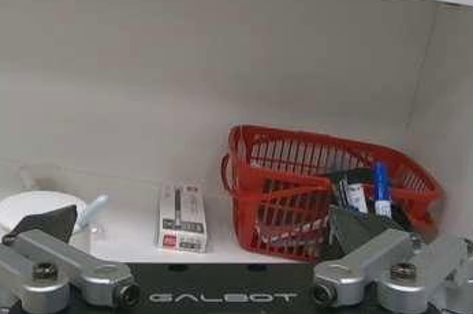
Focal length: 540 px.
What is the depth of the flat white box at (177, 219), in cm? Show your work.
Real span ≈ 5.8 cm
Opposite edges: (159, 219), (205, 219)
Span in the image = 205 - 159 = 46 px
Depth = focal length · real span / span in the image = 540 · 5.8 / 46 = 68.1 cm
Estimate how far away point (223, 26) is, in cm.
74.6
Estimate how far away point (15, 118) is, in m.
0.797
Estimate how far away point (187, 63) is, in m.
0.761
